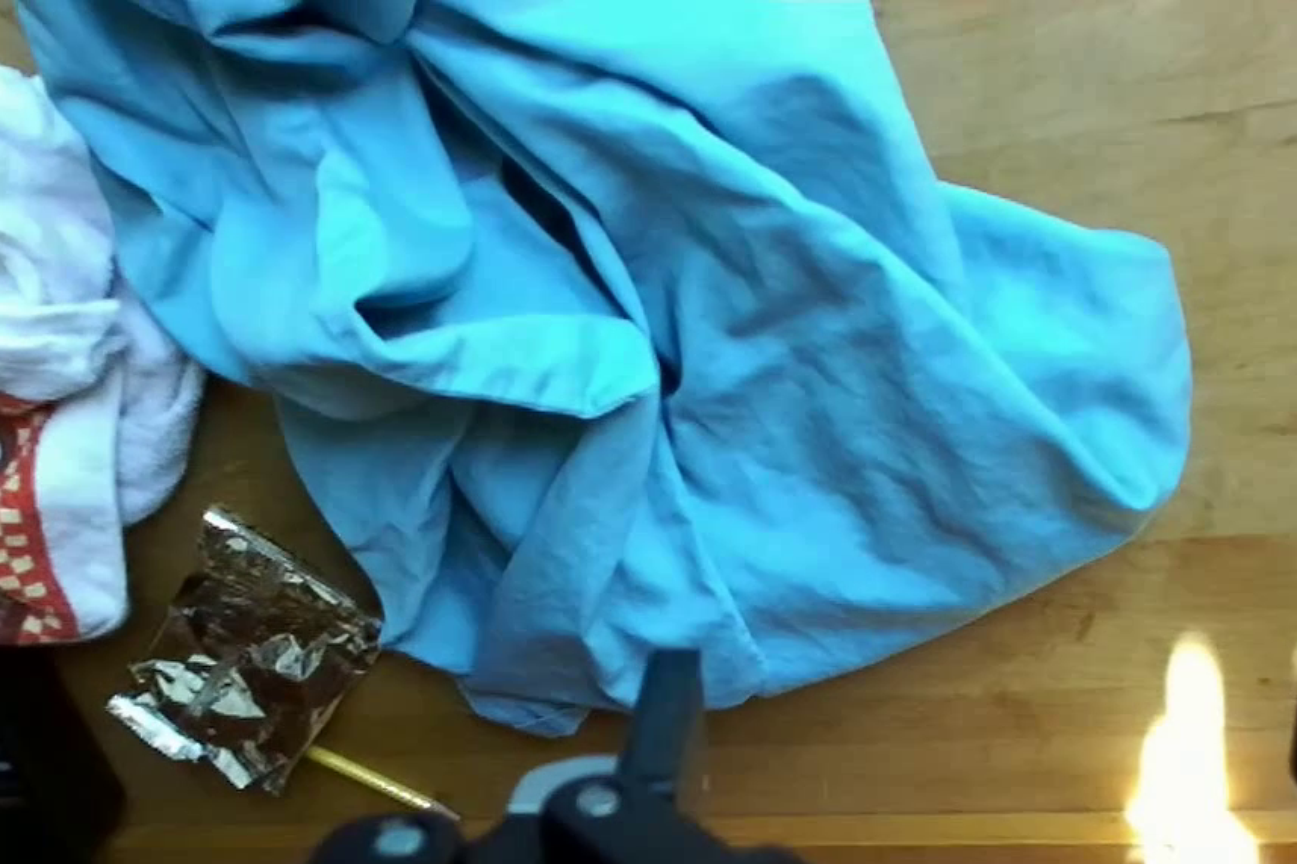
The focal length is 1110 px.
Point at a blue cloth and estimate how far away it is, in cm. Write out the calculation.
Position in the image: (736, 398)
Opposite edges: (208, 366), (1188, 366)
Apparent size = 1188 - 208 = 980 px
True size ≈ 31.0 cm
Distance from the camera = focal length * true size / apparent size = 1110 * 31.0 / 980 = 35.1 cm
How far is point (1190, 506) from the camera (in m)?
0.39
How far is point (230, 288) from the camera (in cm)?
31.3
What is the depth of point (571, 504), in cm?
36.1
